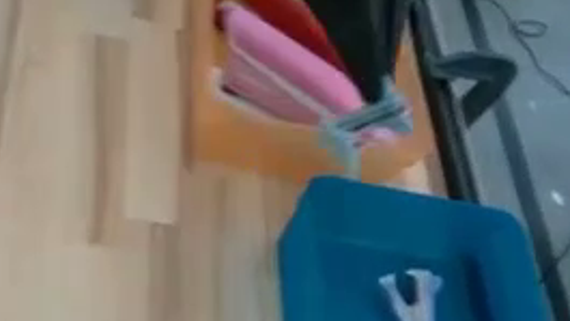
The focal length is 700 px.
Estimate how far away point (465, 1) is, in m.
2.401
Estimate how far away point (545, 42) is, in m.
2.418
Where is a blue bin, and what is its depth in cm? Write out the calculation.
Pixel: (368, 231)
Edge pixels: (280, 267), (543, 296)
Span in pixels = sqrt((543 - 280)^2 + (296 - 267)^2) = 265 px
True span ≈ 19.5 cm
Distance from the camera = focal length * true span / span in pixels = 700 * 19.5 / 265 = 51.5 cm
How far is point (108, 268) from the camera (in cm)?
48.2
